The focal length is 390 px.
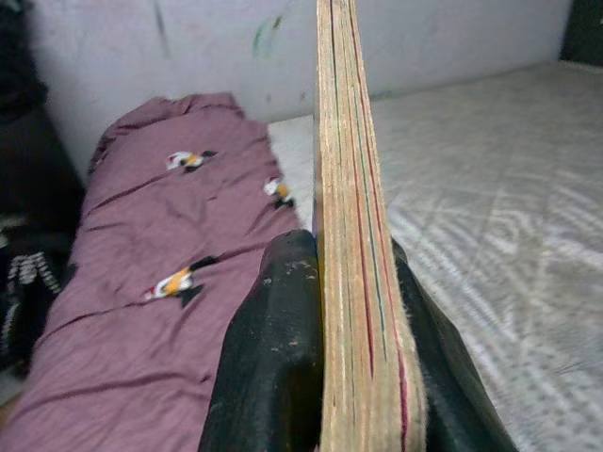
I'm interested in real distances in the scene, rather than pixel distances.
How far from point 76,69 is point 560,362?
1270 mm

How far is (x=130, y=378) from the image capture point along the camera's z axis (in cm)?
48.7

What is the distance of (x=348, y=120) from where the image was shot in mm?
101

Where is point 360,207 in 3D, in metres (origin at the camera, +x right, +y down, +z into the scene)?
(0.012, -0.004, 0.079)

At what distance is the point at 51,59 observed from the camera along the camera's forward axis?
104.0 centimetres

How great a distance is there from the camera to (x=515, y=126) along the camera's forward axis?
1.008m

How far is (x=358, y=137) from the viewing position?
97 millimetres

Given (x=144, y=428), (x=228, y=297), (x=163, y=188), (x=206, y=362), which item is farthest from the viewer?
(x=163, y=188)

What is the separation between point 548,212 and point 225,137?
78.4 centimetres

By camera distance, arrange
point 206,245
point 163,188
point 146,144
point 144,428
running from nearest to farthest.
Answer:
point 144,428 → point 206,245 → point 163,188 → point 146,144

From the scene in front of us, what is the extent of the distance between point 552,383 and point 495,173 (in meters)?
0.505

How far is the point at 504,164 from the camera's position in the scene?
0.853m

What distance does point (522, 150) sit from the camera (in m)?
0.896

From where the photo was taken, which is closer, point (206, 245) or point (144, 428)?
point (144, 428)

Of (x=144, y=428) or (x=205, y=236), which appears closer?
(x=144, y=428)

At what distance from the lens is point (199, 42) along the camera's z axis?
3.664ft

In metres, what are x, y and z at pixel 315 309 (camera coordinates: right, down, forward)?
(0.002, 0.014, 0.066)

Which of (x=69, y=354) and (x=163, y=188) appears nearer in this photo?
(x=69, y=354)

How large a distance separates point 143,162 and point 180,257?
1.311ft

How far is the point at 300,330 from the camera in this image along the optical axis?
62mm

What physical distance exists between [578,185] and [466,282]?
38.4 centimetres

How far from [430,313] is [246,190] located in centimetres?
78.2

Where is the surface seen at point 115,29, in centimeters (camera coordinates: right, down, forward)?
(-51.1, -53.5, 104.5)
